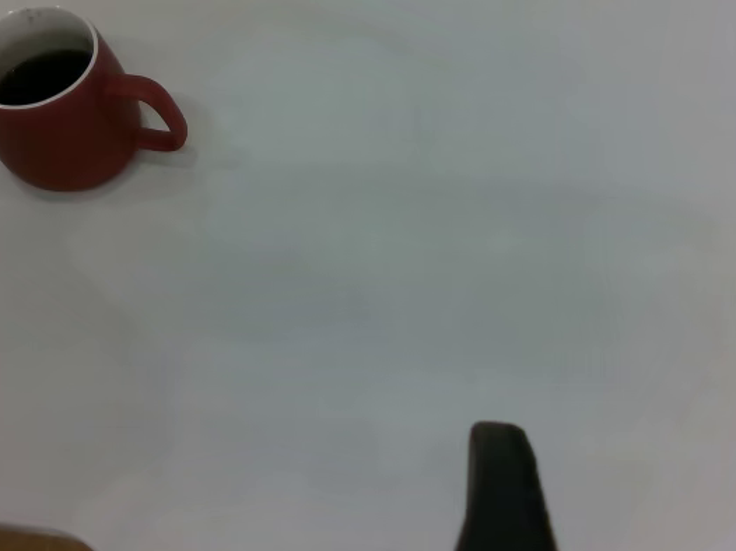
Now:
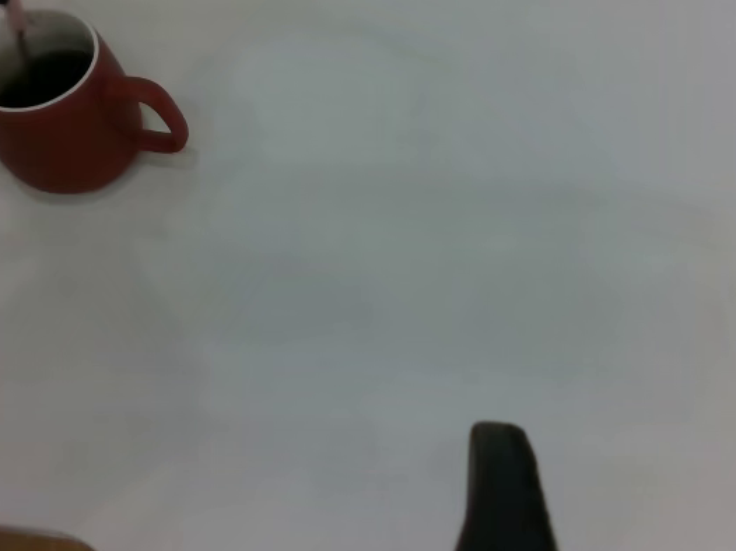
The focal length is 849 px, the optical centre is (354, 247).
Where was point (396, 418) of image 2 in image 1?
[394, 418]
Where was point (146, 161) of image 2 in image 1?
[144, 159]
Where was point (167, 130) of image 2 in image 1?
[166, 129]
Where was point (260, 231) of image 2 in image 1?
[259, 230]
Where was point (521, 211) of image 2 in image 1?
[520, 211]
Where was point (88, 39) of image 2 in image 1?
[88, 38]
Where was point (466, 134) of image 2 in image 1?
[466, 134]
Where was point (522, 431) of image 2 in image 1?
[522, 431]
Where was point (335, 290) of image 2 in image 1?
[333, 289]
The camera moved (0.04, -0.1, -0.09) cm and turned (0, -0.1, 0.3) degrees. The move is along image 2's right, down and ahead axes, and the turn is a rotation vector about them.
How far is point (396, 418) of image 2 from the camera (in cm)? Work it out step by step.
In image 1: (394, 418)
Lens distortion: small
With the camera's turn undone = (394, 418) rotated by (0, 0.1, -0.3) degrees = (396, 418)
Parallax in x = 396 - 396 = 0 px, too small to triangulate
Estimated depth: about 49.1 cm
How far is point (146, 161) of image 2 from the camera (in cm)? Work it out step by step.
In image 1: (144, 159)
Lens distortion: small
With the camera's turn undone = (144, 159) rotated by (0, 0.1, -0.3) degrees = (145, 160)
Parallax in x = 145 - 146 = -1 px, too small to triangulate
Estimated depth: about 58.0 cm
